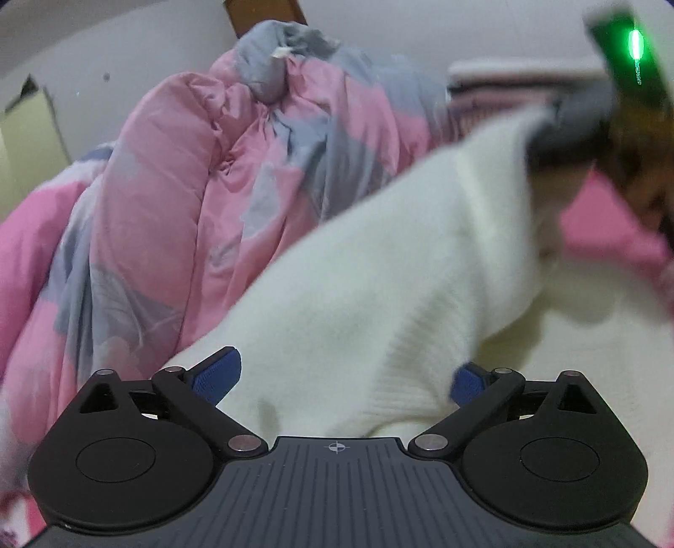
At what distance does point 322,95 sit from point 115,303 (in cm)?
40.9

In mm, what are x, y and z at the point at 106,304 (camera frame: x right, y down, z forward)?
(-233, 26, 256)

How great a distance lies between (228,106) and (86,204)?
0.280 m

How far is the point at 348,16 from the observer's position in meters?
1.344

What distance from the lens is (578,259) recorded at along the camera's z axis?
0.751 feet

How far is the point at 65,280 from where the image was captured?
0.864 feet

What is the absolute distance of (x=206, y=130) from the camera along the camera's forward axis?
41.2cm

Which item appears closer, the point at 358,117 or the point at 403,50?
the point at 358,117

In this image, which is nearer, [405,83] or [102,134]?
[405,83]

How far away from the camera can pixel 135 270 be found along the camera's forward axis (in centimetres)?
28.9

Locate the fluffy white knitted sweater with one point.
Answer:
[379,274]

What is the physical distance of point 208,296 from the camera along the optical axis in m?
0.354

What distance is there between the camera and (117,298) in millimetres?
266

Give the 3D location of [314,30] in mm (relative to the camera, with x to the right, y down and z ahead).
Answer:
(-55, -563, 556)

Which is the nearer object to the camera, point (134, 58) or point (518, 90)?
point (518, 90)

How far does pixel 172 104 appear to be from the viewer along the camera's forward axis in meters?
0.368

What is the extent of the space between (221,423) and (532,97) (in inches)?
20.84

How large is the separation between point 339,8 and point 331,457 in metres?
2.049
